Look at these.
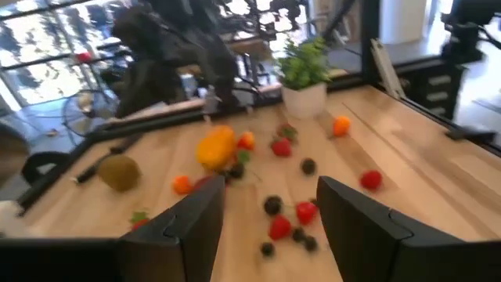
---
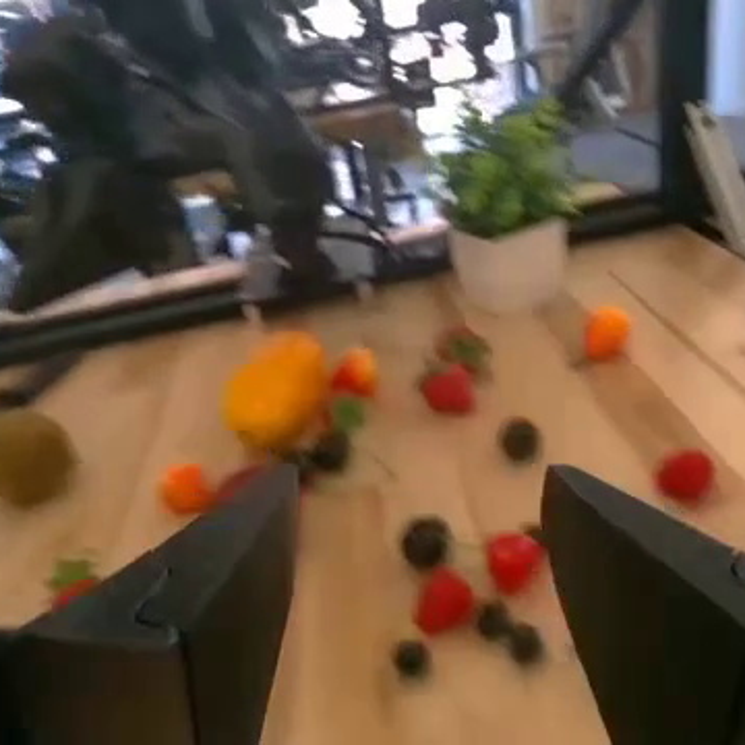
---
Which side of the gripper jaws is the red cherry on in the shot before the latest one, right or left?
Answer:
Right.
